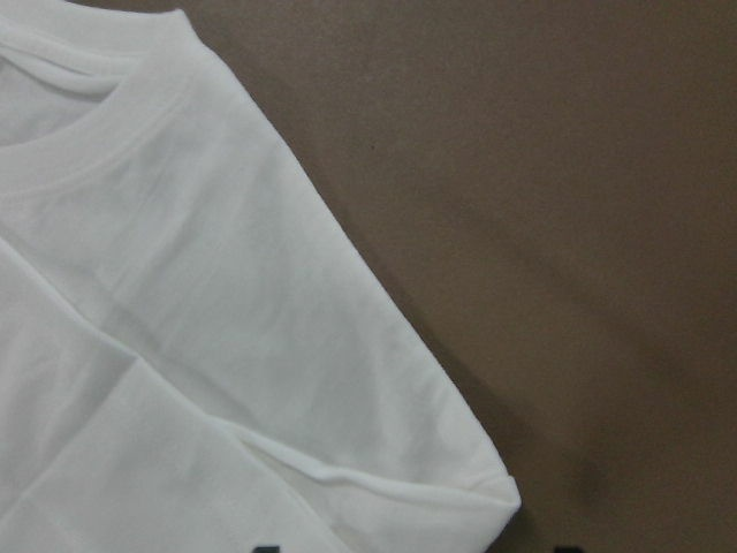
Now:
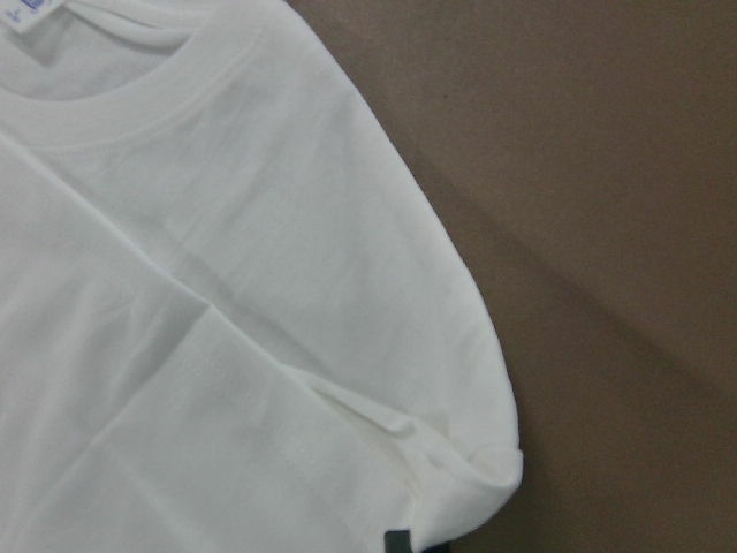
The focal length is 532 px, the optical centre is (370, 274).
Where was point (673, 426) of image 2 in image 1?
[585, 475]
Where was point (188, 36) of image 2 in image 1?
[116, 84]
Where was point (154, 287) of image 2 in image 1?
[83, 339]
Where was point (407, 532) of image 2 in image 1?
out of view
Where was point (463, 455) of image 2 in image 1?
[383, 508]
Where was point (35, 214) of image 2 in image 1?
out of view
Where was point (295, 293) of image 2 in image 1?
[223, 344]
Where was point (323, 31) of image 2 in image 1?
[250, 81]
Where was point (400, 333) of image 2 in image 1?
[325, 384]
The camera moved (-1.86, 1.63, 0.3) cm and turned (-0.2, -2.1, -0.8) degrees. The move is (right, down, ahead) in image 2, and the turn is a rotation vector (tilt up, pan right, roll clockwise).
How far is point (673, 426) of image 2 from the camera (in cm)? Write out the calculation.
Same point in image 1: (585, 475)
Lens distortion: small
Corrected for the turn = (585, 475) rotated by (0.2, 2.1, 0.8) degrees = (605, 479)
Disparity in x = 605 - 673 = -68 px
Pixels from centre = 605 - 370 = 235 px
Depth = (focal length · move right - pixels from centre · move ahead) / disparity = (532 · (-1.86) - 235 · 0.3) / (-68) = (-989.52 - 70.5) / (-68) = -1060.02 / (-68) = 15.6 cm
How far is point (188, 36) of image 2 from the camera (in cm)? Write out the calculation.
Same point in image 1: (116, 84)
Lens distortion: small
Corrected for the turn = (116, 84) rotated by (0.2, 2.1, 0.8) degrees = (142, 82)
Disparity in x = 142 - 188 = -46 px
Pixels from centre = 142 - 370 = -228 px
Depth = (focal length · move right - pixels from centre · move ahead) / disparity = (532 · (-1.86) - (-228) · 0.3) / (-46) = (-989.52 - (-68.4)) / (-46) = -921.12 / (-46) = 20.0 cm
